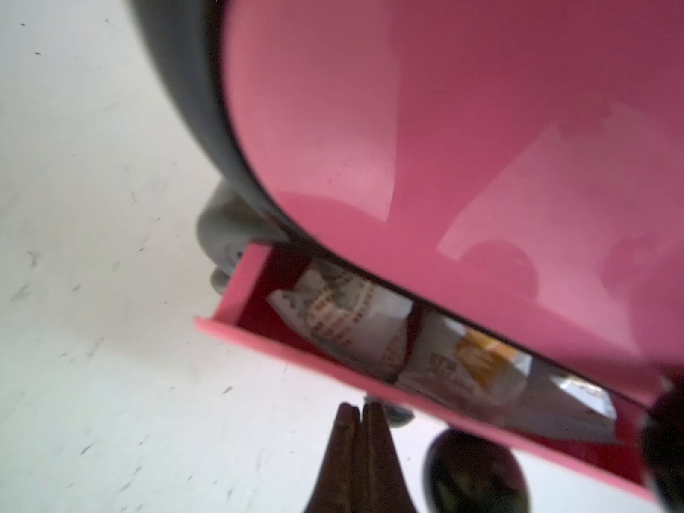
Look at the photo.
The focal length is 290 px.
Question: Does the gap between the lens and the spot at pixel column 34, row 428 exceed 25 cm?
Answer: no

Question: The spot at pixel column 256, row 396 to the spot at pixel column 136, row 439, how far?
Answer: around 5.1 cm

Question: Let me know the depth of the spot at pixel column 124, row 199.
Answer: around 15.6 cm

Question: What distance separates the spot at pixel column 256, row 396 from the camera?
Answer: around 15.4 cm

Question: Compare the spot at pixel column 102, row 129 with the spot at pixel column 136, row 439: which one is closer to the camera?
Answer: the spot at pixel column 136, row 439

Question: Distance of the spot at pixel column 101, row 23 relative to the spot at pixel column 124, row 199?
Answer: around 10.4 cm

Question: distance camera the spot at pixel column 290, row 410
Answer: around 15.8 cm

